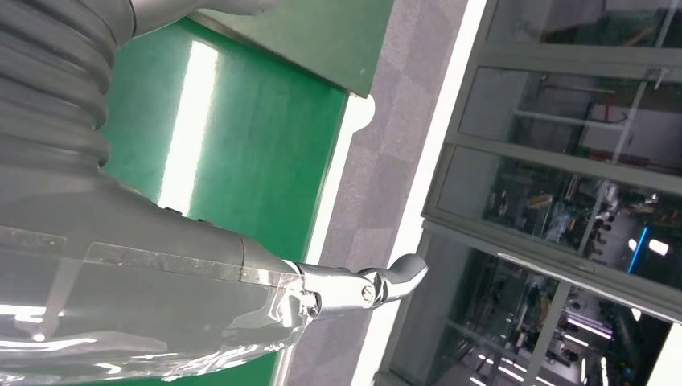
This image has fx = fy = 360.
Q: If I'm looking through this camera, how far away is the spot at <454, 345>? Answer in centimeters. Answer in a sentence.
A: The estimated depth of the spot at <454, 345> from the camera is 325.7 cm.
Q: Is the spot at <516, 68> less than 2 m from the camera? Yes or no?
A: no
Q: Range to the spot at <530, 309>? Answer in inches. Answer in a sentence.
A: In camera coordinates, the spot at <530, 309> has a depth of 113.3 in.
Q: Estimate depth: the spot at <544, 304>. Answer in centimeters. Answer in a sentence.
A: The z-distance from the camera to the spot at <544, 304> is 281.2 cm.
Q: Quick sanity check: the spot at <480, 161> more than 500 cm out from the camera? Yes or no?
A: no
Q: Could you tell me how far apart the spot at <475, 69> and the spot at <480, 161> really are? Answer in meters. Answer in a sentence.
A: Between the spot at <475, 69> and the spot at <480, 161>, the distance is 0.830 m.
